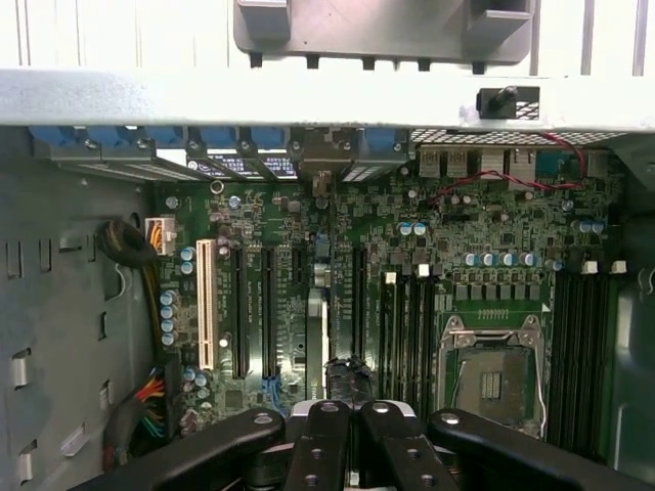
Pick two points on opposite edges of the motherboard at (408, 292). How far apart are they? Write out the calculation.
Physical span ≈ 27.2 cm
Edge pixels: (162, 291), (555, 293)
Span in pixels = √((555 - 162)² + (293 - 291)²) = 393 px
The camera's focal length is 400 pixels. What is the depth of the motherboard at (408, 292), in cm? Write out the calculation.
Depth = focal length × physical span / span in pixels = 400 × 27.2 / 393 = 27.7 cm
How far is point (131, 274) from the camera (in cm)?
23.4
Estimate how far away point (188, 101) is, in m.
0.119
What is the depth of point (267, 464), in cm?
9.3
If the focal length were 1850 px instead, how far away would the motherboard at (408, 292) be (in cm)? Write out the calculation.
Depth = focal length × physical span / span in pixels = 1850 × 27.2 / 393 = 128.0 cm
